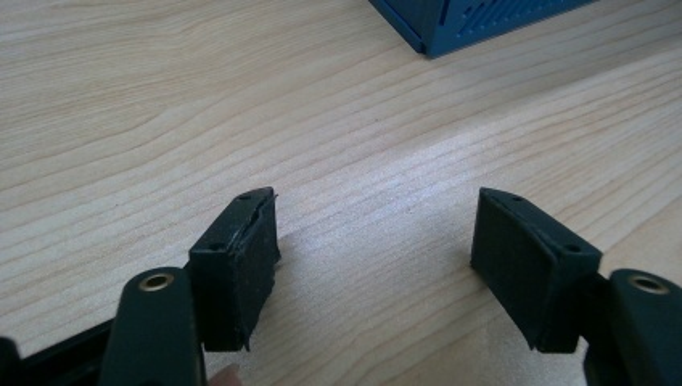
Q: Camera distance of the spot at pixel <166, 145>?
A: ~5.1 inches
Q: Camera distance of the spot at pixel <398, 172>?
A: ~4.8 inches
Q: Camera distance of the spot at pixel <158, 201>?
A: ~4.6 inches
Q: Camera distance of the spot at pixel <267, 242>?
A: ~3.3 inches
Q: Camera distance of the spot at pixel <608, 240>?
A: ~4.3 inches
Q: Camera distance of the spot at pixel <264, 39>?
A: ~6.3 inches
